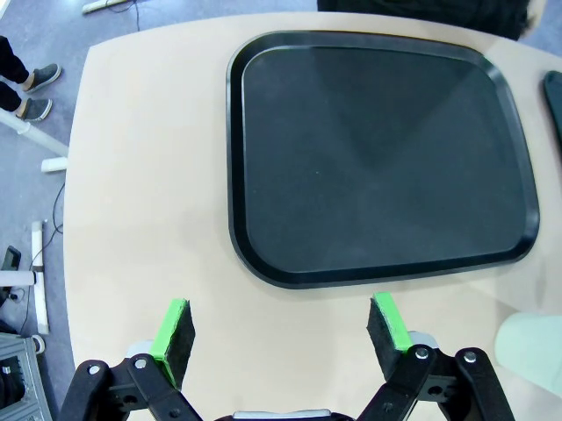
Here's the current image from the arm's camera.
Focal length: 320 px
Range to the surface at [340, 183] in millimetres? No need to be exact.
294
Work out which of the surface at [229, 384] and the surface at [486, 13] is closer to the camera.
surface at [229, 384]
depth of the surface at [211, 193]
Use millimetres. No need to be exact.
293
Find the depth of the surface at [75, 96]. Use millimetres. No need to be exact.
1207
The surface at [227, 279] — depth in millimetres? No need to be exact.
281
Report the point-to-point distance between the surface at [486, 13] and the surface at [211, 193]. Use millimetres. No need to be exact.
462
